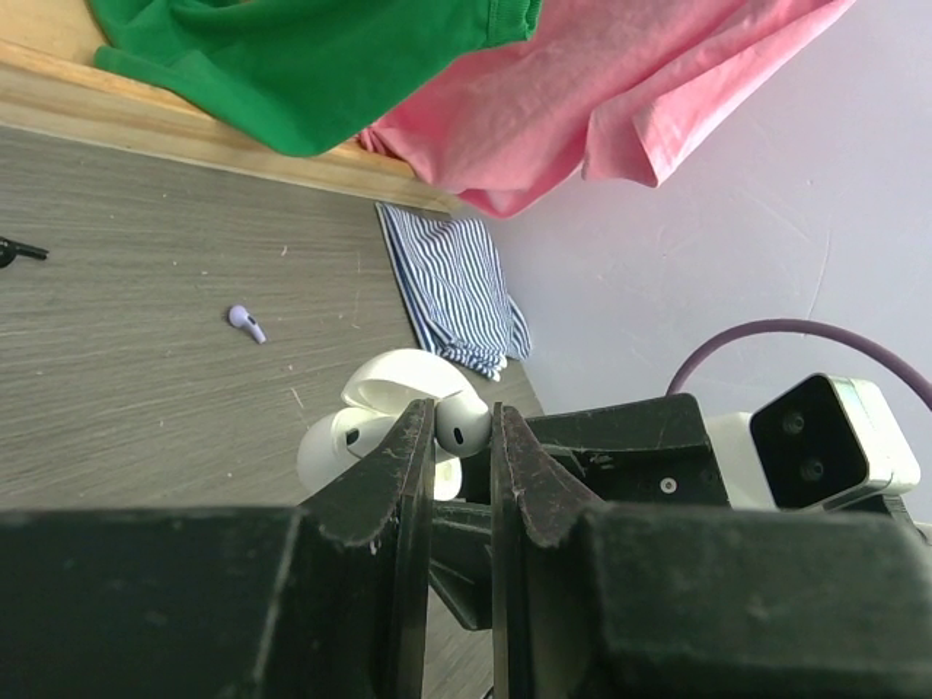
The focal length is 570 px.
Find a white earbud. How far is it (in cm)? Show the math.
Pixel: (463, 418)
Endpoints: (463, 391), (463, 456)
Span in the image = 456 - 391 = 65 px
Actual span: about 1.6 cm
Distance from the camera = focal length * actual span / span in the image = 570 * 1.6 / 65 = 14.0 cm
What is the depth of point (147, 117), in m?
0.379
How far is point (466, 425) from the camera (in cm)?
13.7
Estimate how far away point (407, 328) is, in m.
0.576
